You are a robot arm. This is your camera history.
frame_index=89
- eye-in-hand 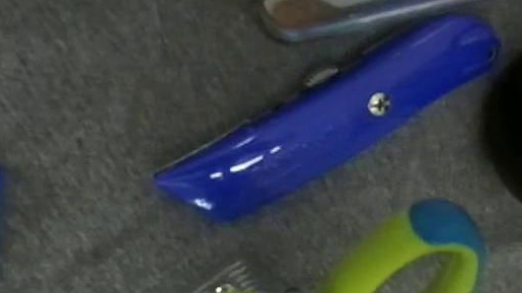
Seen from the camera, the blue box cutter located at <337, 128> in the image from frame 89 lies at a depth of 26.6 centimeters.
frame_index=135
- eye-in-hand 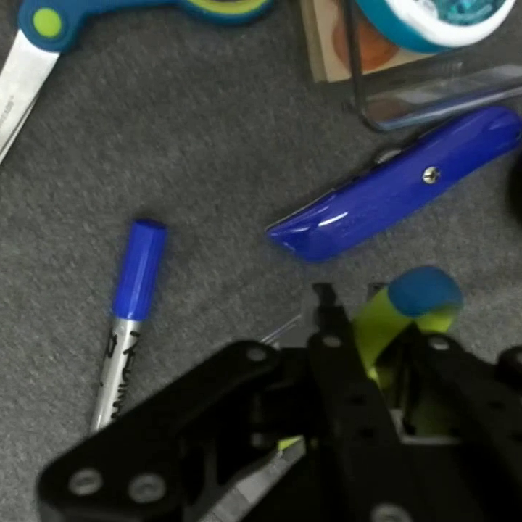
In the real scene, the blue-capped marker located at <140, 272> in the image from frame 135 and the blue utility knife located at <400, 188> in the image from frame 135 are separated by 12.9 centimeters, point to point.
